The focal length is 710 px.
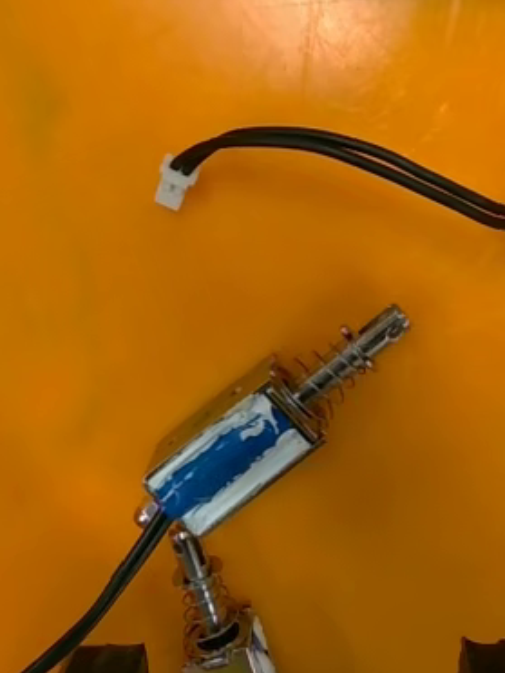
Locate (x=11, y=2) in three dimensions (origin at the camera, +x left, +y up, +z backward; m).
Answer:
(0.039, 0.054, -0.116)

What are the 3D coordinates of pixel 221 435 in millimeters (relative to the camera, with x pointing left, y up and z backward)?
(5, -16, -120)

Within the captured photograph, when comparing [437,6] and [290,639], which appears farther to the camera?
[290,639]

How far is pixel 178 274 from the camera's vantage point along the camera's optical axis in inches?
4.96

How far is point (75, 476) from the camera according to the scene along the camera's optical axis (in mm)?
138

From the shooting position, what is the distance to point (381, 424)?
13.0cm

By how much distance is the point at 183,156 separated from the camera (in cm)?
11.0

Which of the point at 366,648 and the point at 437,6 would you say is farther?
the point at 366,648

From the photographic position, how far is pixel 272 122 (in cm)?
11.8

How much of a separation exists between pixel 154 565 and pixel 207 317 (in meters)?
0.052

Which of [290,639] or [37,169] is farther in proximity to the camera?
[290,639]

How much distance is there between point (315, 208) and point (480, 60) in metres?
0.036

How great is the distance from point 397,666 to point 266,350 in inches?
2.85

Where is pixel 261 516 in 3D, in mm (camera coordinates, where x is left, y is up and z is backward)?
(-2, -35, -137)

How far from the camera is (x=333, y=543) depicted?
5.41 inches

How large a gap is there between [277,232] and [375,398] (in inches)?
1.38

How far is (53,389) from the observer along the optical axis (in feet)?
0.438

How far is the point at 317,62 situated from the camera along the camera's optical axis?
0.115 m

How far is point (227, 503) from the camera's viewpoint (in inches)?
4.88

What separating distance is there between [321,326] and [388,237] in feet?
0.064

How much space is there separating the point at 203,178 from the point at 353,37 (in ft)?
0.111
